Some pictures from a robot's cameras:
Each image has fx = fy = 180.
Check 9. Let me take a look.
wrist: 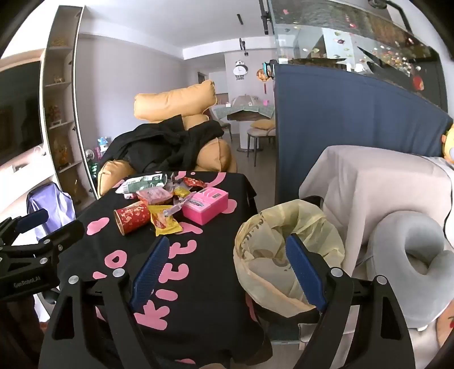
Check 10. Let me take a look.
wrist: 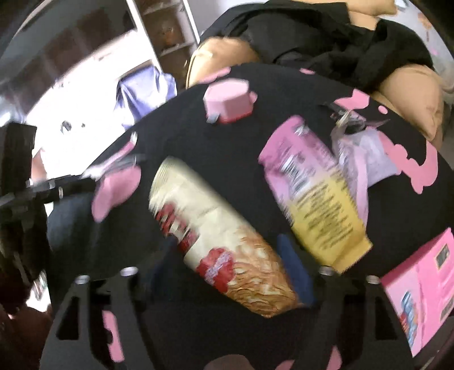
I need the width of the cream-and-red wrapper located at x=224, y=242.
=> ~4.9 cm
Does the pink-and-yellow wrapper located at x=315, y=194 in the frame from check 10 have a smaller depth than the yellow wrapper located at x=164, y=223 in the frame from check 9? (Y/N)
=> Y
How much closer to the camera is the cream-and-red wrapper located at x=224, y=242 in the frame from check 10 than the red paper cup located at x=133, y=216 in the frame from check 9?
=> 27.1 cm
